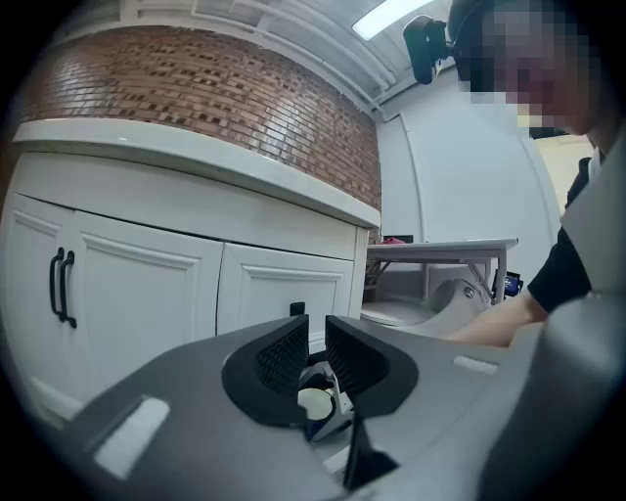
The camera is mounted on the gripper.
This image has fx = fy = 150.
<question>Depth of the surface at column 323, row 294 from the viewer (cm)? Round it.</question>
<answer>30 centimeters</answer>
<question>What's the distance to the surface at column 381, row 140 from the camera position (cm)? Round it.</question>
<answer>136 centimeters</answer>
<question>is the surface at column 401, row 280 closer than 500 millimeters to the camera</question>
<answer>no</answer>
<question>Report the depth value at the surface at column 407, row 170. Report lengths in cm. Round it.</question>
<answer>117 centimeters</answer>
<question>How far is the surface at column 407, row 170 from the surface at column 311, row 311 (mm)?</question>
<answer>1539 millimeters</answer>
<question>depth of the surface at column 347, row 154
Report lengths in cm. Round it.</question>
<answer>107 centimeters</answer>
